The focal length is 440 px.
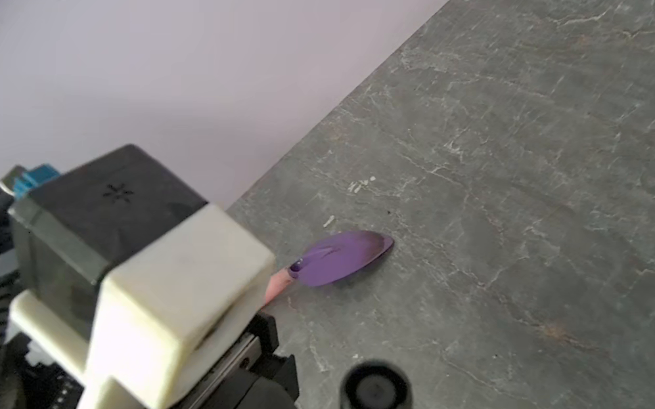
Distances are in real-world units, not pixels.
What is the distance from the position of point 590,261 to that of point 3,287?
1.132ft

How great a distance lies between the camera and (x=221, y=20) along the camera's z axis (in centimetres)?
55.7

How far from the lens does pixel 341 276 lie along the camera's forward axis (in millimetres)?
432

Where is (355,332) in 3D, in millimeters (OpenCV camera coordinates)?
(29, 113, 418)

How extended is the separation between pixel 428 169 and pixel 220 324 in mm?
395

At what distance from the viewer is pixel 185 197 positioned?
4.16 inches

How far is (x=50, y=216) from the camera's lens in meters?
0.092

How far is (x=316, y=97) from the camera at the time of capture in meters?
0.641

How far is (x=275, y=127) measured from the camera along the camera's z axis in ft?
2.123

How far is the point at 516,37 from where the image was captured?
482mm

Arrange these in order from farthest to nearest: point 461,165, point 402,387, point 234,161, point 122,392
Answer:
point 234,161, point 461,165, point 122,392, point 402,387

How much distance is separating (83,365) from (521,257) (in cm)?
33.0

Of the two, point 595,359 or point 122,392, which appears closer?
point 122,392

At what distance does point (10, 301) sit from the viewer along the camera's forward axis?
12.0 centimetres

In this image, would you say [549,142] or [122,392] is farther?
[549,142]

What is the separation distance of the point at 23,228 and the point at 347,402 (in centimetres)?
7.1

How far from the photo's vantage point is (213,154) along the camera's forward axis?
0.648m

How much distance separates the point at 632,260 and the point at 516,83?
0.710 feet

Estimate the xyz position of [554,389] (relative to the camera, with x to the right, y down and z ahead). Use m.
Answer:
(0.158, 0.120, 0.294)

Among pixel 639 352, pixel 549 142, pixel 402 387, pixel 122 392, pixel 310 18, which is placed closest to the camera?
pixel 402 387

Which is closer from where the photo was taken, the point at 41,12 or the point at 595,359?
the point at 595,359

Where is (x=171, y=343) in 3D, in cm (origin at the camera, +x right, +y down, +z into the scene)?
(-2.8, 2.4, 8.5)

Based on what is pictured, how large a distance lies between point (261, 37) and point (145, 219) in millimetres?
525
